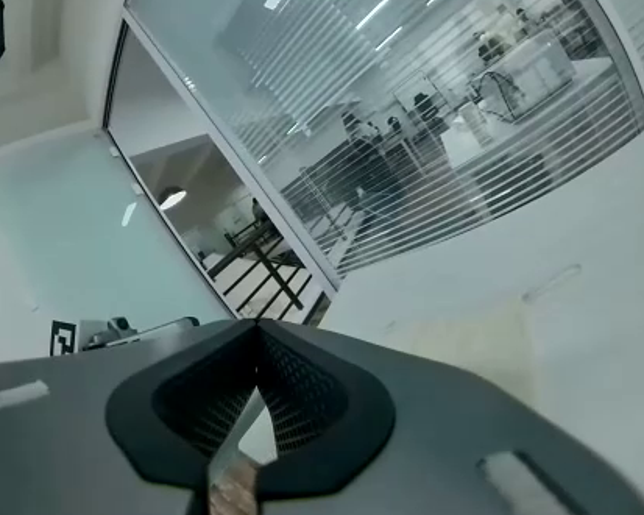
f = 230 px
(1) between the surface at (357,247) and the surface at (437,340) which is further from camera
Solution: the surface at (357,247)
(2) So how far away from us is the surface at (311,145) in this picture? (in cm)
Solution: 70.2 centimetres
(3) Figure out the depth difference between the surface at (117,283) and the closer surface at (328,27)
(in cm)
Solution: 64.2 centimetres
